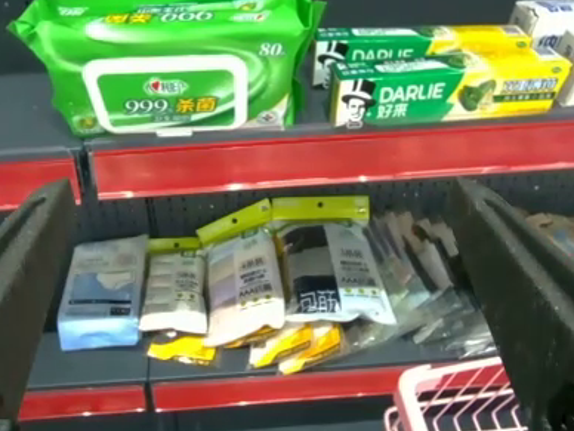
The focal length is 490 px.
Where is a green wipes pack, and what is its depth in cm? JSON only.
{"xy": [170, 55], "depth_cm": 33.2}
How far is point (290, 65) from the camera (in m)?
0.342
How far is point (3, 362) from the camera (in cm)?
9.0
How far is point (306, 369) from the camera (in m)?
0.695
